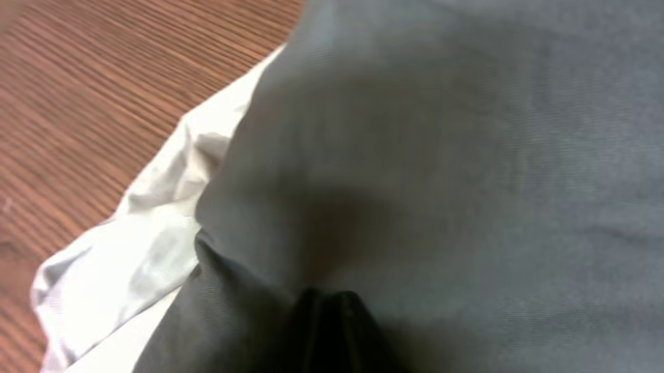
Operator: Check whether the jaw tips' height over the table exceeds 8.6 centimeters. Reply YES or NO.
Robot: NO.
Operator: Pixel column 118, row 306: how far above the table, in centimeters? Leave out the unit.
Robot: 2.8
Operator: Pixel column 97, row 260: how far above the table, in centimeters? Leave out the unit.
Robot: 3.0
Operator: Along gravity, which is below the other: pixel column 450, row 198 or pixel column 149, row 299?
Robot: pixel column 450, row 198
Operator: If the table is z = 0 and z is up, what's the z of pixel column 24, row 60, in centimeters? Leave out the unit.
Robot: 0.0
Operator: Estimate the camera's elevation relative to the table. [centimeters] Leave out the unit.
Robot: 13.4
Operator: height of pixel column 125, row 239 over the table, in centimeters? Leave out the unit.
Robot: 2.9
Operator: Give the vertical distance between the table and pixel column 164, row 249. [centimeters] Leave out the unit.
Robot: 2.7
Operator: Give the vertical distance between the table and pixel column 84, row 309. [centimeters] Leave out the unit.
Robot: 2.9
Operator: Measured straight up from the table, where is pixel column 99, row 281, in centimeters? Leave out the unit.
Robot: 3.0
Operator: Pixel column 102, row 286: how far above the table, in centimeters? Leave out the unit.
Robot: 3.0
